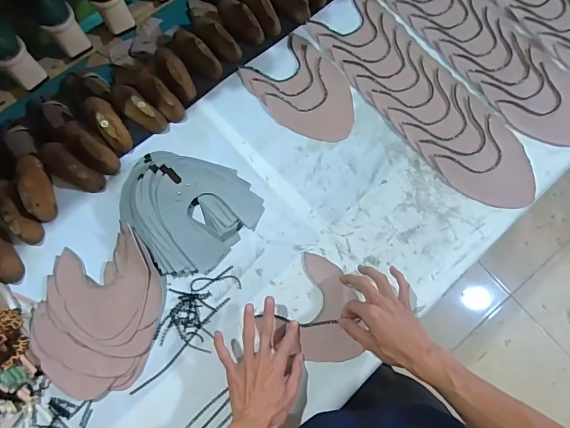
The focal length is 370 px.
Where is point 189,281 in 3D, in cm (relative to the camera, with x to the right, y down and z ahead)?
(-16.3, 11.5, 63.3)

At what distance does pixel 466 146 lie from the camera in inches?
27.24

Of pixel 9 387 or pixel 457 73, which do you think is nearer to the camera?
pixel 9 387

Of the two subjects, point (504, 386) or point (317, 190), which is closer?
point (317, 190)

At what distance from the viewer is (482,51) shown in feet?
2.50

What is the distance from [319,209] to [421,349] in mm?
287

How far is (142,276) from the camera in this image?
0.63 meters

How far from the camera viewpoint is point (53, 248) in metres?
0.66

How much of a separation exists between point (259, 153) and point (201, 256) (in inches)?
8.79

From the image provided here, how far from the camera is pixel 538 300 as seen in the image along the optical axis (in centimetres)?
136.5

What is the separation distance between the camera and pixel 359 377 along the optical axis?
58.4cm

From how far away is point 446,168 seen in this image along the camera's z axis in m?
0.68

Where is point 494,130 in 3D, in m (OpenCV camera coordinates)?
(0.398, -0.158, 0.703)

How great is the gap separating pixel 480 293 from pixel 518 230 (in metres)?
0.30

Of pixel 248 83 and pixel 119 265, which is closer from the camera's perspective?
pixel 119 265

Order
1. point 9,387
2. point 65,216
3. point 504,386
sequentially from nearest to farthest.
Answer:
point 9,387, point 65,216, point 504,386

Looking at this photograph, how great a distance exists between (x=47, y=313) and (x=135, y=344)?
6.34 inches

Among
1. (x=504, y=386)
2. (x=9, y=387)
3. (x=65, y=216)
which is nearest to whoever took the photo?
(x=9, y=387)

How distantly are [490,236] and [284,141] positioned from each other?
40.6cm

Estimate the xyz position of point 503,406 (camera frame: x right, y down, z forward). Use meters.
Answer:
(0.234, 0.206, 0.396)

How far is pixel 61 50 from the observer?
2.114ft

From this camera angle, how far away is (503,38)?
2.504 feet

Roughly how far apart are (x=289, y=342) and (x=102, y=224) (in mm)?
400
